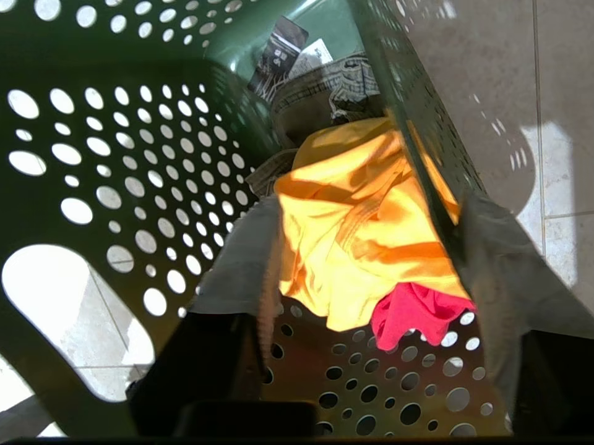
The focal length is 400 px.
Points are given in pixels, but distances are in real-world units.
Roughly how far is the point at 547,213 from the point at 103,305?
721 mm

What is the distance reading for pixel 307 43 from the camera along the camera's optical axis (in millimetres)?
423

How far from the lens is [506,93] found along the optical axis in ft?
1.379

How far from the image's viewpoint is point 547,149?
425 millimetres

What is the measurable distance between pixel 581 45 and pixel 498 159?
0.140 m

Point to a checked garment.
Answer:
(323, 92)

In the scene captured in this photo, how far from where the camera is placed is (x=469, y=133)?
0.445m

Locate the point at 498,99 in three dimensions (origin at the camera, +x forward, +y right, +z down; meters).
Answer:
(0.425, 0.225, -0.138)

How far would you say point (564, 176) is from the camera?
0.427 m

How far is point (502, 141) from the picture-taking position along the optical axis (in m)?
0.437

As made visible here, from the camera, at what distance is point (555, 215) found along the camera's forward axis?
0.444 m

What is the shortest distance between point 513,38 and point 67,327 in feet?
2.842

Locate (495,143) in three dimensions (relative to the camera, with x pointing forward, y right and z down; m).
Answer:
(0.440, 0.229, -0.092)

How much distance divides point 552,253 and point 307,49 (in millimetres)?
377

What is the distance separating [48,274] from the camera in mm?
738
